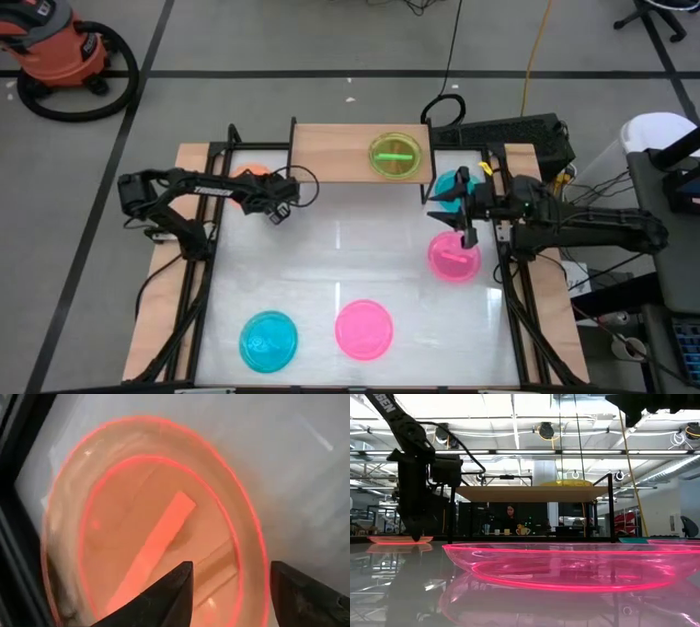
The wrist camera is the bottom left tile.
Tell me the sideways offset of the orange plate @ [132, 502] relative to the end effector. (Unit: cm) Left: 6.1 centimeters
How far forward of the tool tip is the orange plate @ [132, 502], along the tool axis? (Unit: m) 0.067 meters
